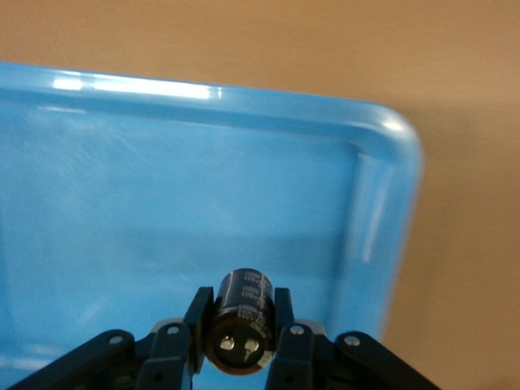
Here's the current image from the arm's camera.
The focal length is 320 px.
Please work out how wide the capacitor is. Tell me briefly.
Side to side, the width of the capacitor is about 0.027 metres.

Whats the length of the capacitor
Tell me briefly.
From one end to the other, the capacitor is roughly 0.050 metres.

